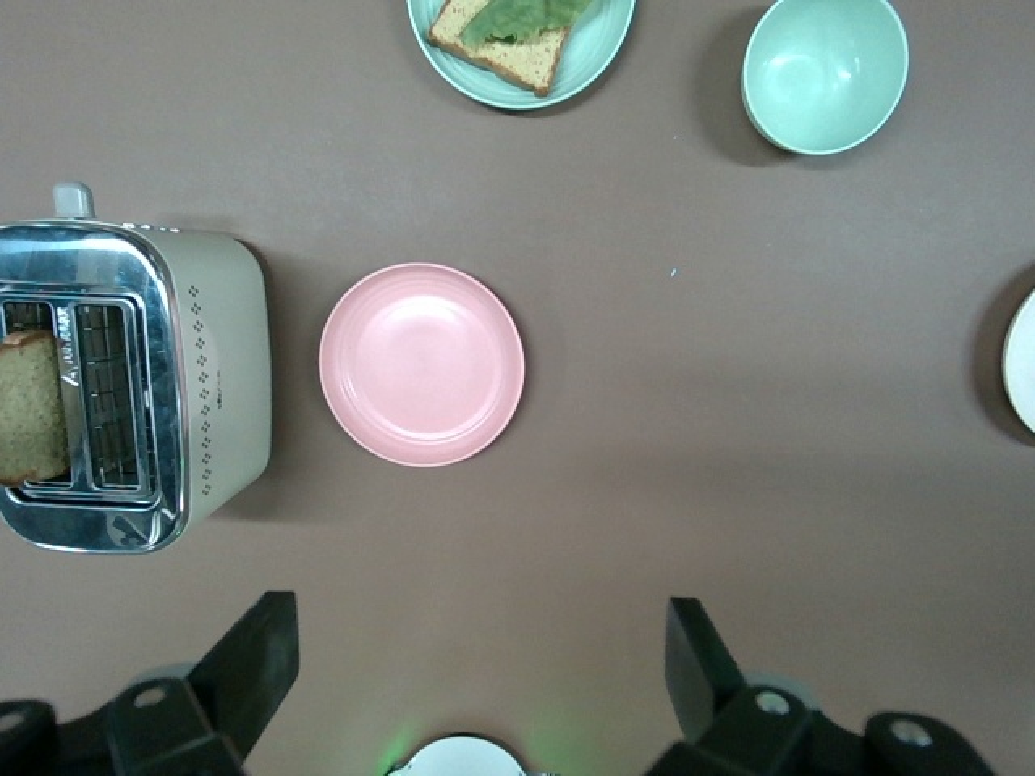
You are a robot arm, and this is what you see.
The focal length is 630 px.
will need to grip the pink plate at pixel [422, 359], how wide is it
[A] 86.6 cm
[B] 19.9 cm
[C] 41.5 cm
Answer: [B]
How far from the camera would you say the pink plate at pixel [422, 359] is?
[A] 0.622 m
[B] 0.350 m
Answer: [A]
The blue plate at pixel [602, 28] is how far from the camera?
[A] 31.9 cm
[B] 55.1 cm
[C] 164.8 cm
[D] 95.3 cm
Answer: [B]
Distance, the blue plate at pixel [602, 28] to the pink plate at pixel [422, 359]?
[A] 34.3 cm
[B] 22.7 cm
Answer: [A]
